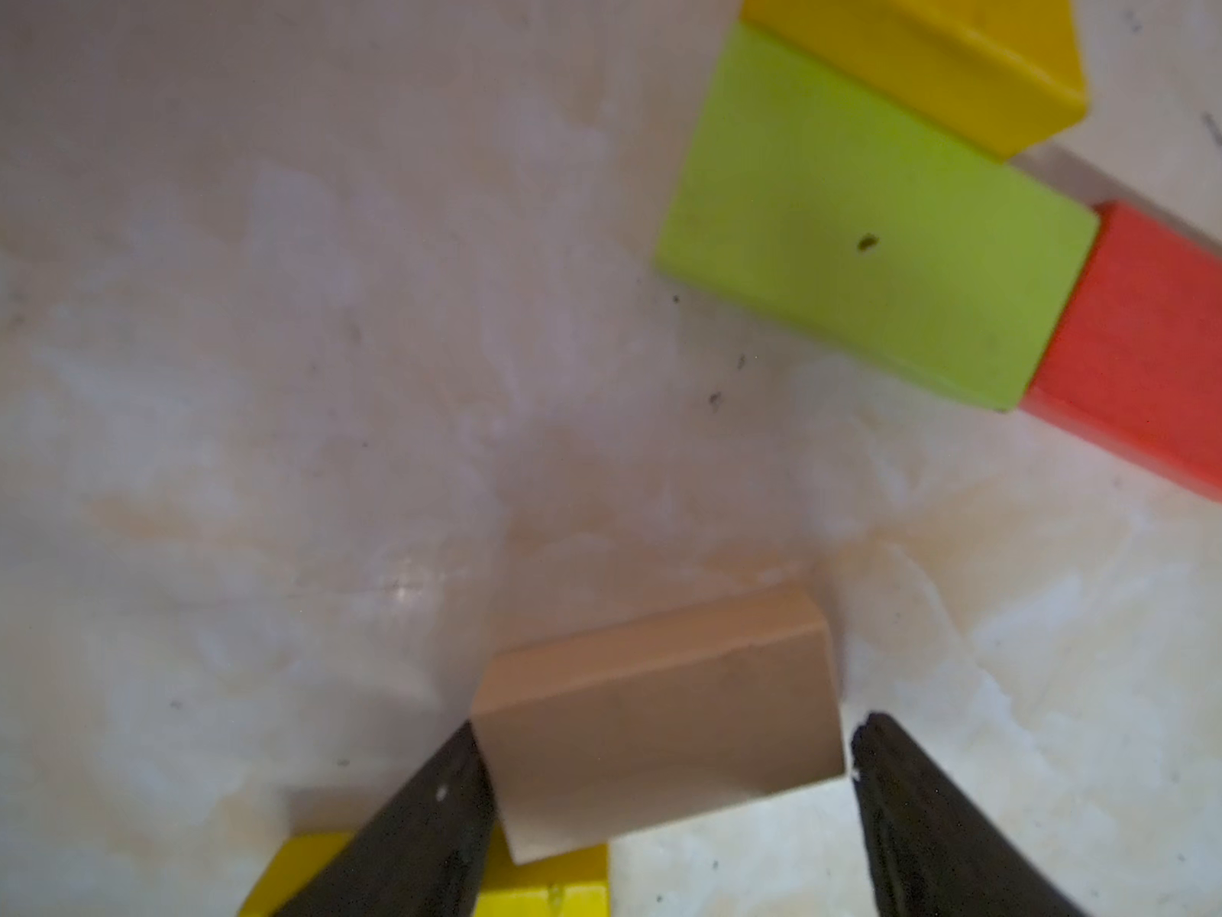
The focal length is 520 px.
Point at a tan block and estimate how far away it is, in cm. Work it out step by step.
Position in the image: (654, 720)
Edges: (486, 765), (834, 674)
Apparent size = sqrt((834 - 486)^2 + (765 - 674)^2) = 360 px
True size ≈ 5.8 cm
Depth = focal length * true size / apparent size = 520 * 5.8 / 360 = 8.4 cm
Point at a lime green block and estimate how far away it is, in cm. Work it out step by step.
Position in the image: (843, 218)
Edges: (691, 142), (1063, 305)
Apparent size = sqrt((1063 - 691)^2 + (305 - 142)^2) = 406 px
True size ≈ 6.0 cm
Depth = focal length * true size / apparent size = 520 * 6.0 / 406 = 7.7 cm
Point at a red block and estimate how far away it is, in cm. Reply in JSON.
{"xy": [1194, 374], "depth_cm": 8.2}
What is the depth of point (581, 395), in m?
0.087
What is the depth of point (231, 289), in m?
0.079
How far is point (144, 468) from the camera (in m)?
0.082
